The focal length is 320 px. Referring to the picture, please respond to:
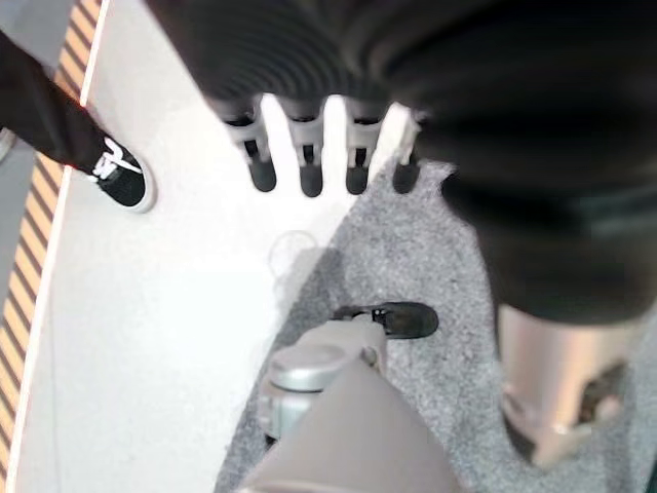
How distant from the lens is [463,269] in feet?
2.067

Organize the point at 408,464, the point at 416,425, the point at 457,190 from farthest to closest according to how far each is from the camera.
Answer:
1. the point at 416,425
2. the point at 408,464
3. the point at 457,190

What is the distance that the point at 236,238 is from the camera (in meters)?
0.683

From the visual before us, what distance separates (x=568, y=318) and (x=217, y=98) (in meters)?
0.122

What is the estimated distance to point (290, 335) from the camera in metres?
0.650

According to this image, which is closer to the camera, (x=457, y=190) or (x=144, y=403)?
(x=457, y=190)

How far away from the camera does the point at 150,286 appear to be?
2.270 ft

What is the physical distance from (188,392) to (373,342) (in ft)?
1.806

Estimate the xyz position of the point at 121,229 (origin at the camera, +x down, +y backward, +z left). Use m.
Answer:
(-0.082, -0.711, 0.474)

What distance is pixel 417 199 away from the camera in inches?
25.73

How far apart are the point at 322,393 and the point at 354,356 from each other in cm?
6.5

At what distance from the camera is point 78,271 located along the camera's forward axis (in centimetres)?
71.2

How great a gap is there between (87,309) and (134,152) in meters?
0.363

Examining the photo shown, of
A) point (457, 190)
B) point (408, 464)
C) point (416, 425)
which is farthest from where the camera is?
point (416, 425)

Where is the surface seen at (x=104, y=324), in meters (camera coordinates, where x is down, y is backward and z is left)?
(0.124, -0.694, 0.500)

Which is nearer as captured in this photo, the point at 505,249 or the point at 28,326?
the point at 505,249

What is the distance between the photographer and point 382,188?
0.662 meters

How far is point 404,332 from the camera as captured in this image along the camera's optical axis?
59.1 cm

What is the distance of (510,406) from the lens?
14.0cm

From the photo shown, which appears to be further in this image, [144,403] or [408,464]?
[144,403]

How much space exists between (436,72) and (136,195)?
0.802m

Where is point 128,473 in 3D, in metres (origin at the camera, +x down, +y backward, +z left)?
(0.425, -0.657, 0.424)

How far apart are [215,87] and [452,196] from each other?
0.252 ft
